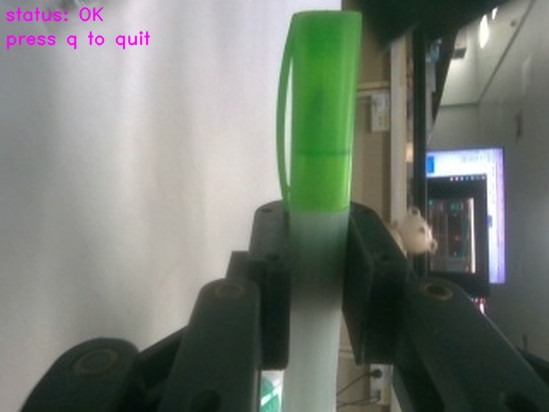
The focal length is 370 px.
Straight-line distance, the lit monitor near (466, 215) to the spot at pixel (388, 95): 67.0 centimetres.
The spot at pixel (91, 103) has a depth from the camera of 10.7 centimetres.
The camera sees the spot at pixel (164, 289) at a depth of 13.8 centimetres.
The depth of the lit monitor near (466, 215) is 168.8 centimetres.
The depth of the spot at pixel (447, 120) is 367.7 centimetres.
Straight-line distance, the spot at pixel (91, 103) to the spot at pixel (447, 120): 406.6 centimetres.
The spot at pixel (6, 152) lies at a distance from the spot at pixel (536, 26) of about 406.6 centimetres.
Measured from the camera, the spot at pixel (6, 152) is 8.4 centimetres away.
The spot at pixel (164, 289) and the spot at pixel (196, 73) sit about 9.2 centimetres from each other.
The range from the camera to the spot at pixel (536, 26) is 310.1 centimetres.
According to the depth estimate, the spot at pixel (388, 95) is 149.5 centimetres from the camera.
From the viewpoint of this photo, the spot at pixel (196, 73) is 16.2 centimetres away.
